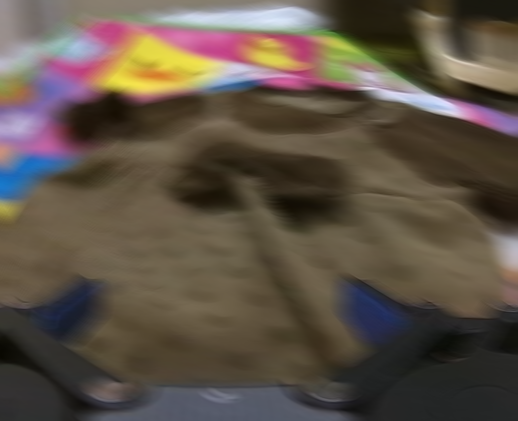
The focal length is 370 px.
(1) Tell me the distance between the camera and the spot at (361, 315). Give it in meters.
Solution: 0.117
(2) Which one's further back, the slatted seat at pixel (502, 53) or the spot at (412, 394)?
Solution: slatted seat at pixel (502, 53)
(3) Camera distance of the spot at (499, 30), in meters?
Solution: 0.728
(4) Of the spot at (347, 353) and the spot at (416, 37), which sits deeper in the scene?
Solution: spot at (416, 37)
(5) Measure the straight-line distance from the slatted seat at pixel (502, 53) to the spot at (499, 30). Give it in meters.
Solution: 0.061
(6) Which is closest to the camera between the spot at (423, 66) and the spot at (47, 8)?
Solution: spot at (423, 66)
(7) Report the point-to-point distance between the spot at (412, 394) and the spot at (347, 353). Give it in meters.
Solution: 0.125
